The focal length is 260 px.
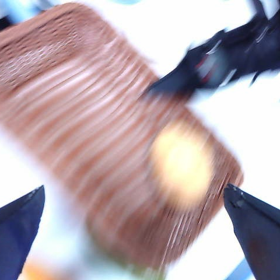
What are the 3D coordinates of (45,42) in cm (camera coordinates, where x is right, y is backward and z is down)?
(-12.9, -36.1, -13.2)

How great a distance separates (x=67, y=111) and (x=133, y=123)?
0.298 feet

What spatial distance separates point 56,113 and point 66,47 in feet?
0.33

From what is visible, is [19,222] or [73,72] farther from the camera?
[73,72]

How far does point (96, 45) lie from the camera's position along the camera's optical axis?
40.7 cm

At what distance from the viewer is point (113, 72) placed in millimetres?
402

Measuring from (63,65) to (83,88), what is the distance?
4.6cm

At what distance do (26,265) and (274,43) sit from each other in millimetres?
255

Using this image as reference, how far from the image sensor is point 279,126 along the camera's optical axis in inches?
20.58

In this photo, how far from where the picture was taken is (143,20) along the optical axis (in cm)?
61.7

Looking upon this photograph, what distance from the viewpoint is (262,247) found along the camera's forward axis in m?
0.07

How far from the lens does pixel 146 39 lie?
1.913 ft

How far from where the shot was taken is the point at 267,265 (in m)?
0.08

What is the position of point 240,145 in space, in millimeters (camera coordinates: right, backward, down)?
(182, -487, 9)

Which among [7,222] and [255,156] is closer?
[7,222]

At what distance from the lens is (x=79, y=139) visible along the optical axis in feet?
1.14

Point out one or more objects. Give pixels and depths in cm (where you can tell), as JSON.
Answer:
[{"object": "potato", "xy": [181, 163]}, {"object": "basket", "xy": [79, 128], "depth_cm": 35.4}]

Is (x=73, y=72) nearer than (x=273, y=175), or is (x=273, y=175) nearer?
(x=73, y=72)
